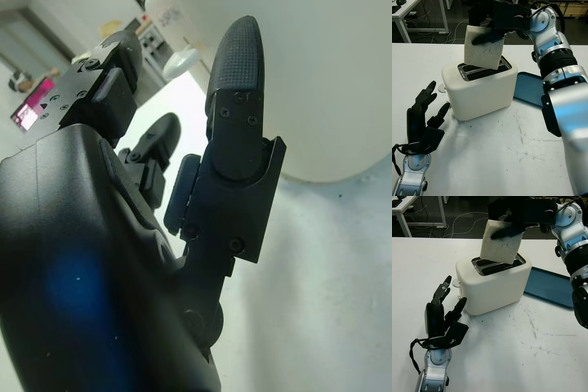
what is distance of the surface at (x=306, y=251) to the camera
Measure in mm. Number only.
142
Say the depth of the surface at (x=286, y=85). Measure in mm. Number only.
118
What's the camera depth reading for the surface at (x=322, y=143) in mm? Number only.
138
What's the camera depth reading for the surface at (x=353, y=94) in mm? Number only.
125
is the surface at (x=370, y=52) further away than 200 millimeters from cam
No
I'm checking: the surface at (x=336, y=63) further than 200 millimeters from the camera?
No
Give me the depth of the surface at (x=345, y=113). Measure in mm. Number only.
129
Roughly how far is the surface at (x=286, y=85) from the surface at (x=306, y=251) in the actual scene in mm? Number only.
89
